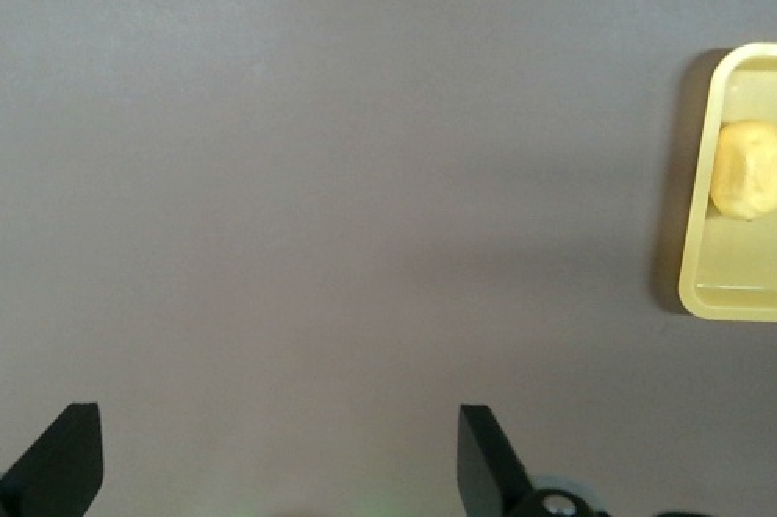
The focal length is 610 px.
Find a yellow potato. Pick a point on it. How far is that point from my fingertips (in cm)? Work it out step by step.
Where the fingertips would meet: at (281, 444), depth ≈ 16.4 cm
Yellow potato: at (754, 158), depth ≈ 52.9 cm
Forward = object depth − fingertip depth = 52.9 − 16.4 = 36.5 cm
Right of the fingertips ≈ 39.4 cm
Down from the fingertips ≈ -11.3 cm
Distance = √(forward² + right² + down²) = √(36.5² + 39.4² + (-11.3)²) = 54.9 cm
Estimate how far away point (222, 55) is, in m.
0.588
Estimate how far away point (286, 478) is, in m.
0.674
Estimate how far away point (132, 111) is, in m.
0.603
